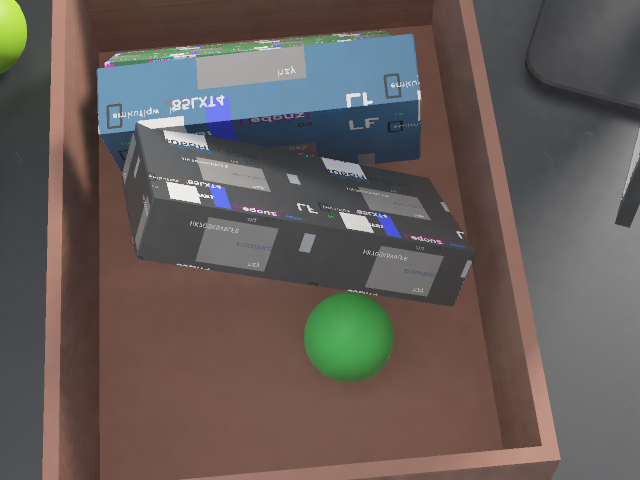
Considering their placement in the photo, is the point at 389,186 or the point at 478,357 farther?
the point at 478,357

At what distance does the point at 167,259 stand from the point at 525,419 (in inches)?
8.25

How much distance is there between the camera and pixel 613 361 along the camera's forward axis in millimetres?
759

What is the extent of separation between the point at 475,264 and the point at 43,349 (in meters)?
0.282

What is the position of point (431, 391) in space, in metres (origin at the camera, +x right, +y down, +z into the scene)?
(0.069, 0.094, 0.748)

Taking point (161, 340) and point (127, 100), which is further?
point (161, 340)

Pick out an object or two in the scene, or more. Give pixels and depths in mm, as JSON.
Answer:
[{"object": "box", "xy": [291, 217], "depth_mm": 629}]

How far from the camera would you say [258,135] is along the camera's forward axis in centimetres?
69.2

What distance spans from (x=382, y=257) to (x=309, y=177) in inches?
2.63

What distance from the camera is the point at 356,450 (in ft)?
2.399

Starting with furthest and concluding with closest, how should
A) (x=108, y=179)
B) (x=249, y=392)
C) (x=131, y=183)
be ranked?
(x=108, y=179), (x=249, y=392), (x=131, y=183)

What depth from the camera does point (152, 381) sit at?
75.5cm

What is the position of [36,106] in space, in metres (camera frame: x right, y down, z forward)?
(-0.202, -0.095, 0.861)

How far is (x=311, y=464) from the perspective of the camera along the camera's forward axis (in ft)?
2.387

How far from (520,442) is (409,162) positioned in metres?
0.235

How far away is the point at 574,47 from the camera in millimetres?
865

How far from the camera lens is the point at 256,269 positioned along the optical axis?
636mm

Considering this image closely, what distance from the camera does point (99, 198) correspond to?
0.820m
